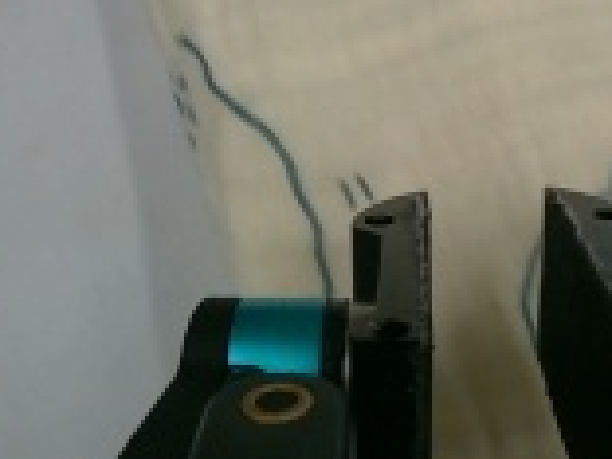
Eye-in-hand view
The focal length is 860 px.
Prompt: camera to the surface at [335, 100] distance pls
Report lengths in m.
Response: Around 0.136 metres

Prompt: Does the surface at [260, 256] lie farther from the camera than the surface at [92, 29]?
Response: No

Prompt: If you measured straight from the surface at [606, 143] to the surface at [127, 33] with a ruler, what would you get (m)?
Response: Around 0.097 metres

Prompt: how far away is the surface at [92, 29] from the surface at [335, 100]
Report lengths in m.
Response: Around 0.063 metres

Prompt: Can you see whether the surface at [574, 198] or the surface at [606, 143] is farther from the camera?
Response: The surface at [606, 143]

